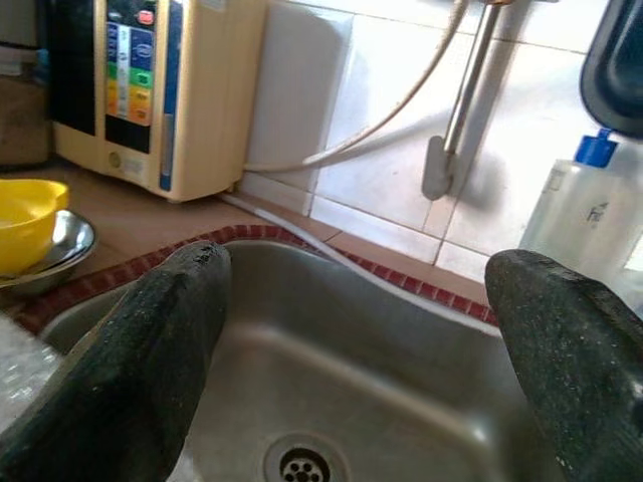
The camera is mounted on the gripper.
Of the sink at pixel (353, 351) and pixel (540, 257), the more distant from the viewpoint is the sink at pixel (353, 351).
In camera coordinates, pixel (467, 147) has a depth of 48.0 cm.
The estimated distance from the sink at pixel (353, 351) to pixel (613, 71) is 40.9 cm.
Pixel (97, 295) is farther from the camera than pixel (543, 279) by 25.0 cm.
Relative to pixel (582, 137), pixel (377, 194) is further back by 11.0 cm.
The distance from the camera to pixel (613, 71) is 37.9 cm.
